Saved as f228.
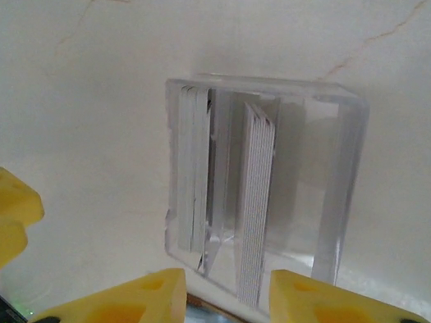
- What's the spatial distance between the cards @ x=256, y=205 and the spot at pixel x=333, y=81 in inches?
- 3.1 inches
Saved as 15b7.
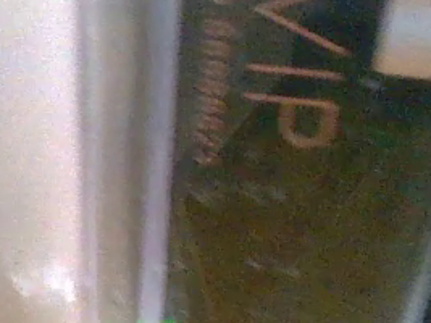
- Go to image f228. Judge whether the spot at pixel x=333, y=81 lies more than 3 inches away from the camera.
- Yes
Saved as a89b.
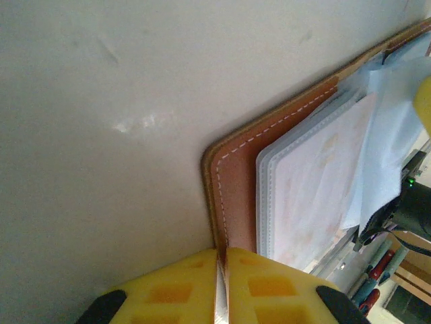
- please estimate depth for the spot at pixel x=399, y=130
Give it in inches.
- 5.2 inches
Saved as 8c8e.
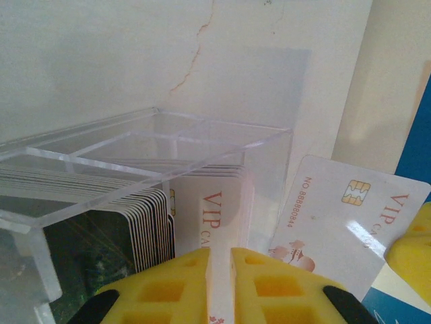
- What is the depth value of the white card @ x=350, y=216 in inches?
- 5.2 inches
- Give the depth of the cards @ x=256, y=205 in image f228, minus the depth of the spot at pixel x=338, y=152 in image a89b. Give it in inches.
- 1.3 inches
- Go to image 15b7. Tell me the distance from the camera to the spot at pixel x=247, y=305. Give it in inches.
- 3.4 inches
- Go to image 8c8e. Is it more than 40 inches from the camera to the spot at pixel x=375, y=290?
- No
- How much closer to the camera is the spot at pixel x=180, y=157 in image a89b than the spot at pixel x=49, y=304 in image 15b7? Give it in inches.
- 0.8 inches
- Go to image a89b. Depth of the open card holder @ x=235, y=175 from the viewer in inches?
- 2.9 inches
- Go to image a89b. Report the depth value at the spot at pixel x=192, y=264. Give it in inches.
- 3.0 inches
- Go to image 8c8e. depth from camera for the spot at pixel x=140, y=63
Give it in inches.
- 4.6 inches
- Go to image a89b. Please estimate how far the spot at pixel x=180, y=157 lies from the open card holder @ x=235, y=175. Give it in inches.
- 0.8 inches
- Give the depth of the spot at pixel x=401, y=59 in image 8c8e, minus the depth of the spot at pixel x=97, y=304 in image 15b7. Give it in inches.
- 17.6 inches
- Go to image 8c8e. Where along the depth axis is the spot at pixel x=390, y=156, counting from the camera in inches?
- 23.0 inches
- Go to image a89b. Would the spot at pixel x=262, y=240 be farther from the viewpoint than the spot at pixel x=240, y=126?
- Yes
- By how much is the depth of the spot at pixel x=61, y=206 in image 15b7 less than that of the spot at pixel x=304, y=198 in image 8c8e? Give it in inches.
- 2.5 inches
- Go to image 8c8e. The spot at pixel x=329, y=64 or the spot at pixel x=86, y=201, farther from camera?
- The spot at pixel x=329, y=64
